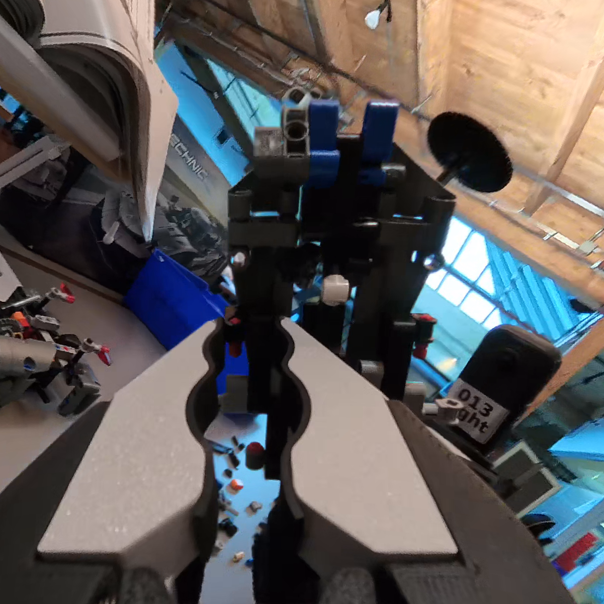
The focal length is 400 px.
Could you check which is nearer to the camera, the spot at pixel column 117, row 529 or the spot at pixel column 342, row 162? the spot at pixel column 117, row 529
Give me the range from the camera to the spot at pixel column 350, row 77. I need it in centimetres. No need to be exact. 457 cm
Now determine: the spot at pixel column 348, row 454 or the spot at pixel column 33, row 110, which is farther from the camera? the spot at pixel column 33, row 110
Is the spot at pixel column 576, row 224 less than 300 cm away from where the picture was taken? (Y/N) N
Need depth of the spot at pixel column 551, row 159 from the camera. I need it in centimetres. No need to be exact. 367 cm
